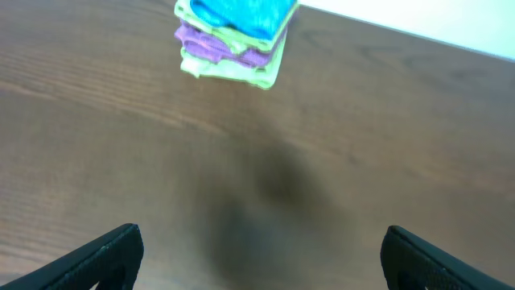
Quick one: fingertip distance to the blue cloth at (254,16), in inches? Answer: 11.4in.
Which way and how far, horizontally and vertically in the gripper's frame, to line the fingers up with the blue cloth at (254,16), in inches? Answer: Left 0.2in / up 2.9in.
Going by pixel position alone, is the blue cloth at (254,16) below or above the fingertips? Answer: Above.
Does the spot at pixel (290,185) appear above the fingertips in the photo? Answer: Yes.
